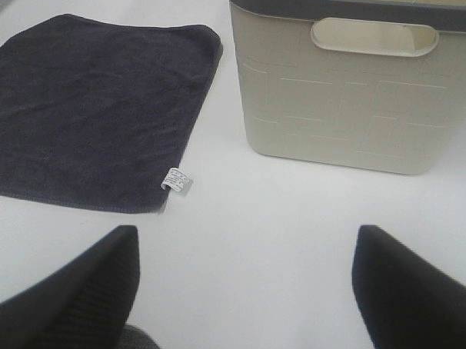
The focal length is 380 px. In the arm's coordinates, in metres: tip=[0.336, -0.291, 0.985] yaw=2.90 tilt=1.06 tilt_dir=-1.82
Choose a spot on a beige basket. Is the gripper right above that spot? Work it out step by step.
Beige basket: at (345, 98)
Going straight down, the gripper lands: below the picture
Offset right in the picture ≈ 0.093 m
Offset up in the picture ≈ 0.200 m
Picture right, in the arm's axes = (cos(yaw), sin(yaw)) = (cos(2.90), sin(2.90)) = (-0.971, 0.239)
Picture up, in the arm's axes = (-sin(yaw), cos(yaw)) = (-0.239, -0.971)
Move = offset right * picture right + offset up * picture up = 0.093 * (-0.971, 0.239) + 0.200 * (-0.239, -0.971) = (-0.138, -0.172) m
New position = tip + move = (0.336, -0.291) + (-0.138, -0.172) = (0.198, -0.463) m
Distance to move = sqrt((-0.138)^2 + (-0.172)^2) = 0.221 m
Lined up (within 0.02 m)? 0.221 >= 0.02, so no
